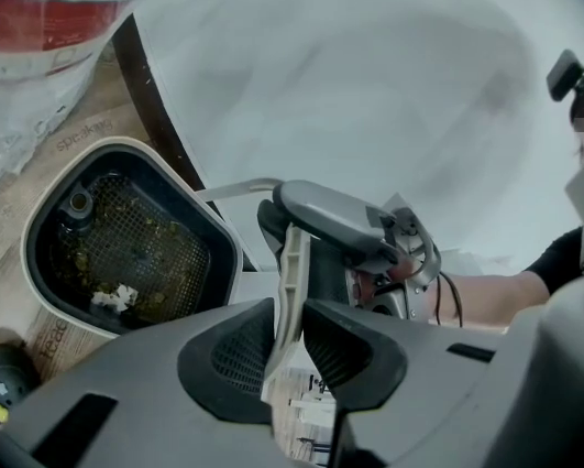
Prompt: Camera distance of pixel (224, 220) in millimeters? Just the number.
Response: 415

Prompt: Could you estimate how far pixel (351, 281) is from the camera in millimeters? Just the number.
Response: 139

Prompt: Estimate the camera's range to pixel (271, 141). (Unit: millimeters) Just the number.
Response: 278

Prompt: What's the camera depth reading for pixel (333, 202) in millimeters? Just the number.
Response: 106

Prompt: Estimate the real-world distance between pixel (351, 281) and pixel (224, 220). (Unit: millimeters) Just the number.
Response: 365

